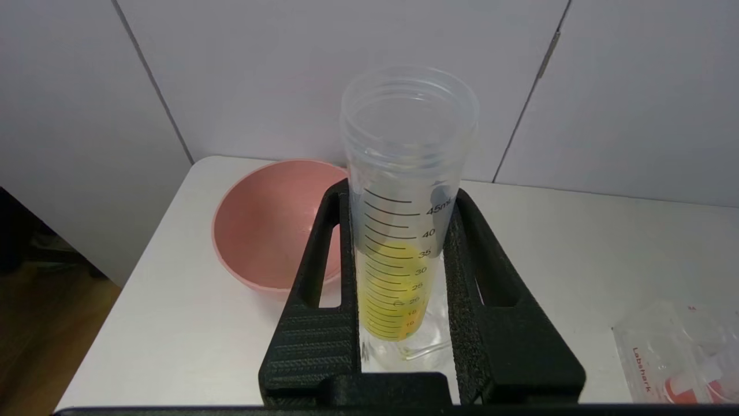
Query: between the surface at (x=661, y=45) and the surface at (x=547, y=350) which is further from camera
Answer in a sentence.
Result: The surface at (x=661, y=45) is further.
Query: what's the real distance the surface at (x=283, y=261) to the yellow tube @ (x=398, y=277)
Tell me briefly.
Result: 0.295 m or so.
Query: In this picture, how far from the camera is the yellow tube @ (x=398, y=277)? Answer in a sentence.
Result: The depth is 0.121 m.
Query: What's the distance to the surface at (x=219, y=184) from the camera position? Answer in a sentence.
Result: It's about 0.467 m away.
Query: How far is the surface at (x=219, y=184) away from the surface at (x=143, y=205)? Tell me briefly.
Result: About 0.239 m apart.
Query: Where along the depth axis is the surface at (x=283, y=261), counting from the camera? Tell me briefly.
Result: Looks like 0.396 m.
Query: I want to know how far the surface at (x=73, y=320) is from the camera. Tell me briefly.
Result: Roughly 1.129 m.
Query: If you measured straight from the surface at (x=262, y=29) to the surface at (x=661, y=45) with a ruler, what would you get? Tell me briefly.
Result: Around 0.353 m.
